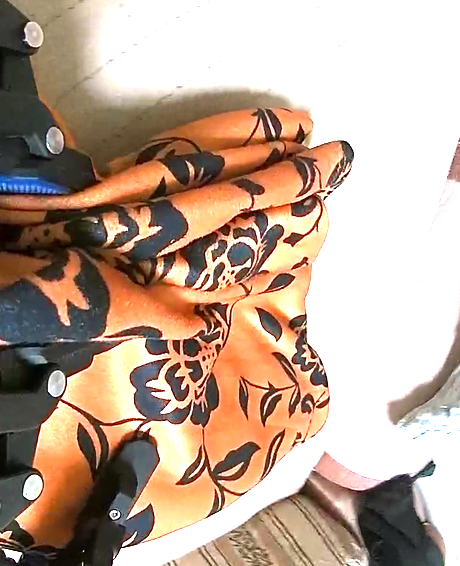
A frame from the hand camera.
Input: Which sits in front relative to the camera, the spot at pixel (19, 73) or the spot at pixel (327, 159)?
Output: spot at pixel (19, 73)
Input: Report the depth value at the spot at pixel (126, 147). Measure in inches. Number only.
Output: 6.4
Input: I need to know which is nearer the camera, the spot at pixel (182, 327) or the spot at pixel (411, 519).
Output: spot at pixel (182, 327)
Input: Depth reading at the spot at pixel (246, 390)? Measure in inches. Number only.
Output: 8.3
